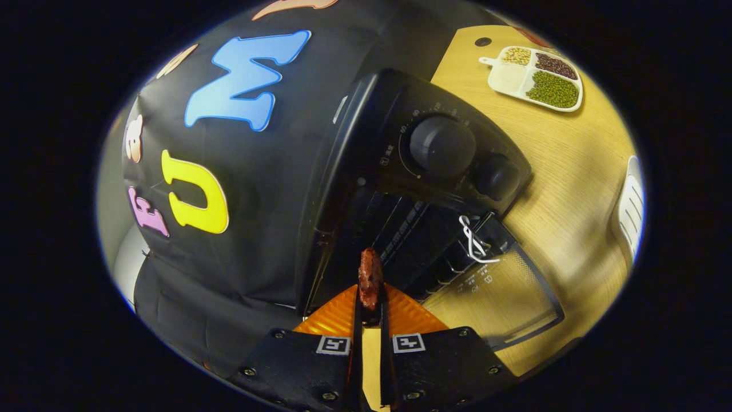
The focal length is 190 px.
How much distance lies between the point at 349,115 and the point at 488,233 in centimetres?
16.4

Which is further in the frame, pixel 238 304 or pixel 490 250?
pixel 238 304

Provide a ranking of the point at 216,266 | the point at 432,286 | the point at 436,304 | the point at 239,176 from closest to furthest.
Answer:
the point at 432,286
the point at 436,304
the point at 239,176
the point at 216,266

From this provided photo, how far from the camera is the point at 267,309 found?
0.689m

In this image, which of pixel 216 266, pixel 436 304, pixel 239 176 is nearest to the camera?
pixel 436 304

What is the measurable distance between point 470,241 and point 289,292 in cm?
81.5

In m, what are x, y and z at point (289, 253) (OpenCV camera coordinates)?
(-0.269, 0.170, 0.576)

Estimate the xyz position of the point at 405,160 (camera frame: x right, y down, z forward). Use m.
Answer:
(0.021, -0.030, 0.096)

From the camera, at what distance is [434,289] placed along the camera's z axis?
178 millimetres

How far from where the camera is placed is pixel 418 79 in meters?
0.067

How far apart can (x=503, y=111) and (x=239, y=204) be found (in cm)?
63.9

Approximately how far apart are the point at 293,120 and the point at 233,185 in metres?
0.261

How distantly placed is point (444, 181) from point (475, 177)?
1.17 inches

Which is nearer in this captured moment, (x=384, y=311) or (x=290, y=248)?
(x=384, y=311)

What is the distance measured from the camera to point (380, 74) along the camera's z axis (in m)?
0.064

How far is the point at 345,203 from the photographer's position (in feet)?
0.355

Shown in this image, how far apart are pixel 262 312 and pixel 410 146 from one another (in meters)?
1.004

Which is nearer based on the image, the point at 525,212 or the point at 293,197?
the point at 525,212

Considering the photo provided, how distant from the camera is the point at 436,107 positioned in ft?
0.255

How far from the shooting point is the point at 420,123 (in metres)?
0.082

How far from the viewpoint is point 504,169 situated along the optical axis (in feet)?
0.317

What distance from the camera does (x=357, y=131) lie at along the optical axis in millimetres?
81

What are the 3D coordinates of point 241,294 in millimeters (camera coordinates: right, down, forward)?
(-620, 472, 649)
